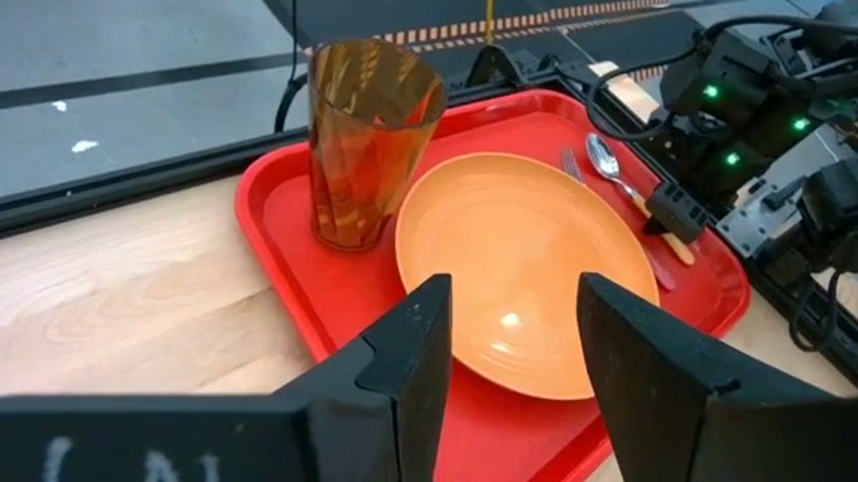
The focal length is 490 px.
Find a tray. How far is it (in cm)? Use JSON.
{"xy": [515, 437], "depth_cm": 35.5}
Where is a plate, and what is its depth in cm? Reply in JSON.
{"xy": [505, 225], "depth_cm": 47.5}
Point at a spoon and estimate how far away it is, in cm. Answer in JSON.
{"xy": [605, 162], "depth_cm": 58.8}
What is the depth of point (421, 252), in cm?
41.8
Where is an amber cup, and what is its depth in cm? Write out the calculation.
Location: (379, 101)
Opposite edges: (378, 41), (378, 240)
Size in pixels = 240 - 41 = 199 px
Actual size: about 15.7 cm
Depth = focal length * actual size / size in pixels = 490 * 15.7 / 199 = 38.7 cm
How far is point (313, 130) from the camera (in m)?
0.316
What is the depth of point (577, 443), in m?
0.363
